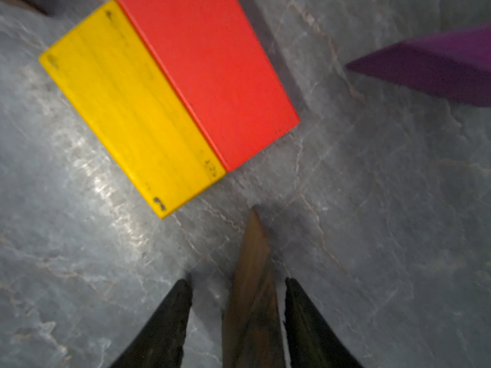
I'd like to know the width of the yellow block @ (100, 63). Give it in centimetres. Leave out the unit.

2.8

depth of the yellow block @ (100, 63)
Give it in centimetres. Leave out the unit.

6.4

